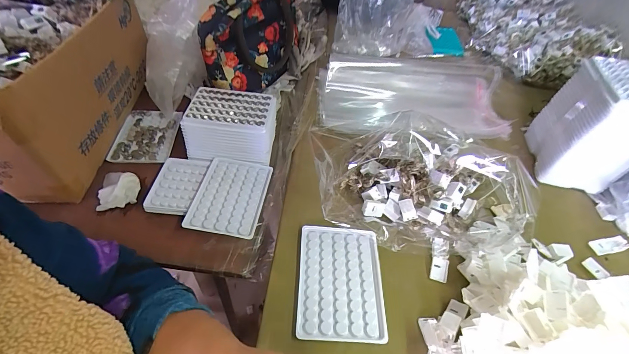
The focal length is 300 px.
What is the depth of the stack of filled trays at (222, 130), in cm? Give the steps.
Opposite edges: (180, 125), (276, 125)
Physical size: about 15.4 cm
Size in pixels = 276 - 180 = 96 px
Distance from the camera = focal length * physical size / size in pixels = 300 * 15.4 / 96 = 48.1 cm
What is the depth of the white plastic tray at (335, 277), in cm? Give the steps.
Opposite edges: (341, 228), (341, 342)
Physical size: about 13.0 cm
Size in pixels = 342 - 228 = 114 px
Distance from the camera = focal length * physical size / size in pixels = 300 * 13.0 / 114 = 34.2 cm
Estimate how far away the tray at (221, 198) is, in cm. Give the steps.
Opposite edges: (238, 160), (216, 233)
Physical size: about 11.0 cm
Size in pixels = sqrt((238 - 216)^2 + (233 - 160)^2) = 76 px
Distance from the camera = focal length * physical size / size in pixels = 300 * 11.0 / 76 = 43.4 cm
